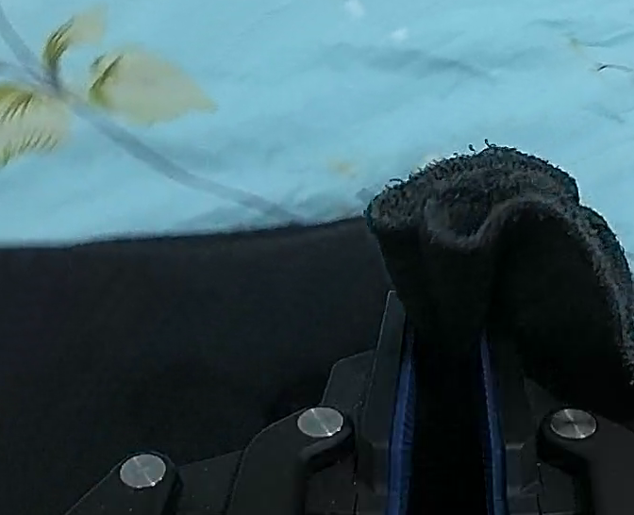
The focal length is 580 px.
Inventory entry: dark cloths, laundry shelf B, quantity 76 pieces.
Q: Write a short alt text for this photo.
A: A robotic gripper pinches a fold of dark fabric in front of a light blue cloth with a leaf print.
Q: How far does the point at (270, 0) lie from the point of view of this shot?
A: It's about 0.231 metres away.
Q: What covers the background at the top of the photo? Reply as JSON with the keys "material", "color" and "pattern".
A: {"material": "fabric", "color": "light blue", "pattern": "leaves and stems"}
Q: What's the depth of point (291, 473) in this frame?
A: Around 0.074 metres.
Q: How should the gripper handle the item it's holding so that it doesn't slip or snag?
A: Grip firmly, lift slowly, avoid dragging.
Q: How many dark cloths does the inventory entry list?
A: The entry lists 76 pieces.
